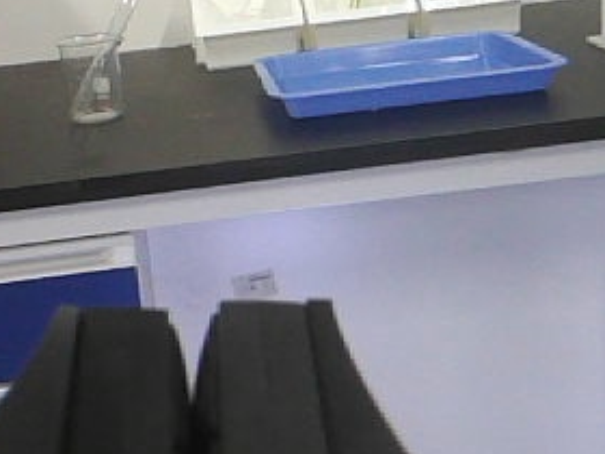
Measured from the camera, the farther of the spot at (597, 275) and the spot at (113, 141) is the spot at (597, 275).
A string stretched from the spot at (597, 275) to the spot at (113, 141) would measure 0.74m.
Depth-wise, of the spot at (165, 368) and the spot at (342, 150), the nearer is the spot at (165, 368).
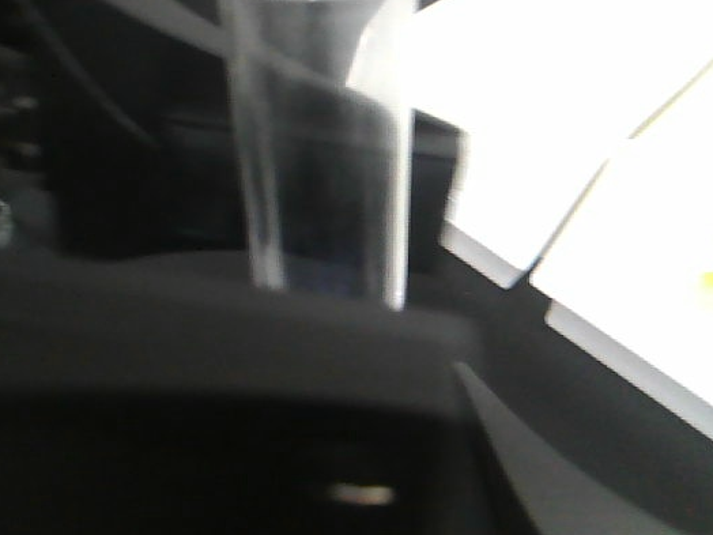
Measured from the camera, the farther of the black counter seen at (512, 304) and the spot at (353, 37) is the black counter seen at (512, 304).
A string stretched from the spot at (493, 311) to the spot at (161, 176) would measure 0.33m.
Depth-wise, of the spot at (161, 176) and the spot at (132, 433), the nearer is the spot at (132, 433).
